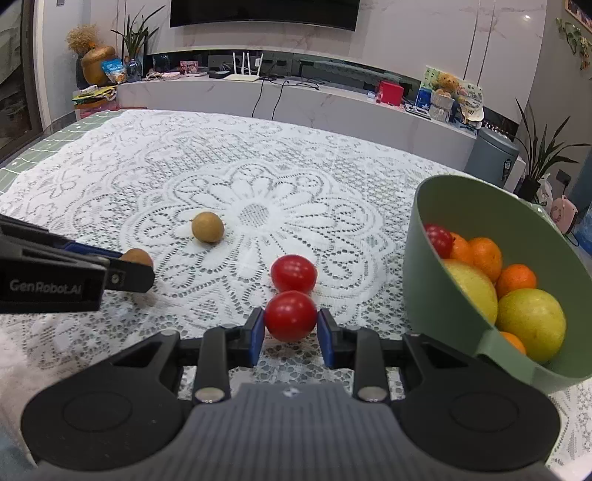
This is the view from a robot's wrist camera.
How far should the jaws open to grab the red tomato at (291, 314)?

3 centimetres

Estimate the distance that separates the potted plant at (134, 40) and the green bowl at (467, 206).

226 centimetres

